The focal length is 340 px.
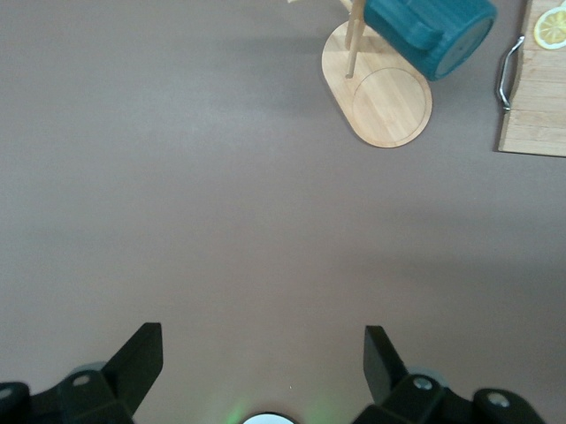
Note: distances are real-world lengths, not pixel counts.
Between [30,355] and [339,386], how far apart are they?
2.142 feet

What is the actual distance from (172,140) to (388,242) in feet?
1.41

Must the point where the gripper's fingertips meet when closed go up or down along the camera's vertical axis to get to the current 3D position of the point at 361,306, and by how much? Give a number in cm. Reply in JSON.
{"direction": "down", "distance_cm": 10.6}

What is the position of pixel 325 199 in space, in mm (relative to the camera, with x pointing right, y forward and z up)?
(69, 607, 29)

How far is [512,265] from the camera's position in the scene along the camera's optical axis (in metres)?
0.59

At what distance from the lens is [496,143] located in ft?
1.85

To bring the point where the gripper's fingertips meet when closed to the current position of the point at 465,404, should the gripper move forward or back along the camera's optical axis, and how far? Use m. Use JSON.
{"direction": "back", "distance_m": 0.061}

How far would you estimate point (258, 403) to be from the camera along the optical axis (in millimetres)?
692

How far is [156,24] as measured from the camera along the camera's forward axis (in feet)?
1.91

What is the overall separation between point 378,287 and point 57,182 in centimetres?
63.8

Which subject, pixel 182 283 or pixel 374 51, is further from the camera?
pixel 182 283

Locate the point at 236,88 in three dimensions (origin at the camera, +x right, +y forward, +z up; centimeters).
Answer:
(-8.5, 58.9, 21.9)

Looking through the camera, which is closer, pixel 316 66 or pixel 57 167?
pixel 316 66

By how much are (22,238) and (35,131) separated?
0.22m

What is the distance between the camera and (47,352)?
0.72 m

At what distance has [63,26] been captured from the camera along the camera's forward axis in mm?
599

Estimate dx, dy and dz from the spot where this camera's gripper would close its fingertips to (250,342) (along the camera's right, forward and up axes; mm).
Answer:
(-58, 506, -186)

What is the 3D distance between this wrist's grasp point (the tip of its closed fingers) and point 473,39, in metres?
0.33

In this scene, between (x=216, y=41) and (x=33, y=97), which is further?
(x=33, y=97)

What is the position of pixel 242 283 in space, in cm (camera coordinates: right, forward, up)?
(-8.1, 65.0, -13.0)

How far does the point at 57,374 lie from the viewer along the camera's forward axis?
0.73m

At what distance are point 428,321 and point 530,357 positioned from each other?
0.639 ft

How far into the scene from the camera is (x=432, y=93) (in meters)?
0.56

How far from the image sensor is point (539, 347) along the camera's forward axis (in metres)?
0.61

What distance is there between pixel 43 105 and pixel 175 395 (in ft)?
2.04
